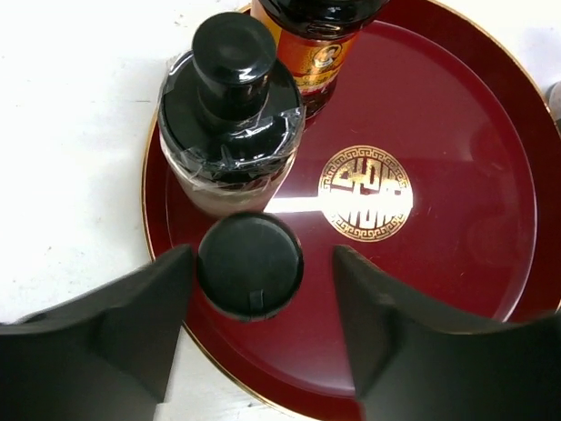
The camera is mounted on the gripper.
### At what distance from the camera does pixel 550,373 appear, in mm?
39mm

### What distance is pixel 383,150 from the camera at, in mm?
264mm

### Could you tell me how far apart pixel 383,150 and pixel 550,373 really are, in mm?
238mm

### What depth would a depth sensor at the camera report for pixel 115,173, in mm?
234mm

